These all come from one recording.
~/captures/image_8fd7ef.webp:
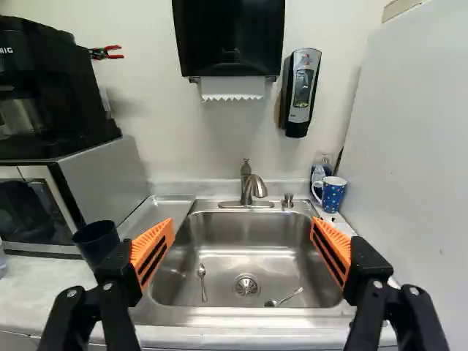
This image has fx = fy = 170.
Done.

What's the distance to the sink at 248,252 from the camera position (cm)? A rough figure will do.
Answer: about 81 centimetres
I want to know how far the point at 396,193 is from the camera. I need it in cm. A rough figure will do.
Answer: about 48 centimetres
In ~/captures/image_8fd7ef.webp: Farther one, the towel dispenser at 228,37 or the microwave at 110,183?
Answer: the microwave
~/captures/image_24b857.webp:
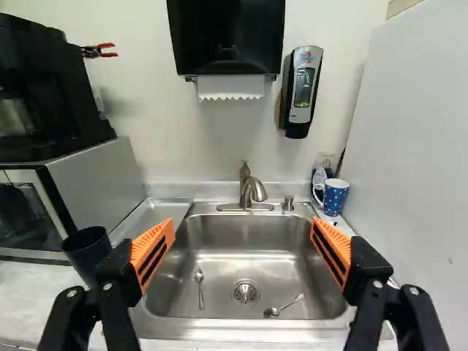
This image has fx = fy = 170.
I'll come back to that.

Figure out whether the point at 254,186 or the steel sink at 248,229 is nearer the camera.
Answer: the point at 254,186
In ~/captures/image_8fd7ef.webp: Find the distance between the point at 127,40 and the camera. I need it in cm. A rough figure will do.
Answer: about 65 centimetres
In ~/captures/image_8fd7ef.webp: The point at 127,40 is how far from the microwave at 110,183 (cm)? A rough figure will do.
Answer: about 55 centimetres
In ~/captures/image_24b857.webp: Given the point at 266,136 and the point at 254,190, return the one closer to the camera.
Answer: the point at 254,190
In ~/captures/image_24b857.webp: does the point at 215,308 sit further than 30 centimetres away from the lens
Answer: yes
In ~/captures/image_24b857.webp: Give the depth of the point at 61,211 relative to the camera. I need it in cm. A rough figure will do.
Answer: about 44 centimetres
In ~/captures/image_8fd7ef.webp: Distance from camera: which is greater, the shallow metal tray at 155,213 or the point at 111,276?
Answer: the shallow metal tray at 155,213
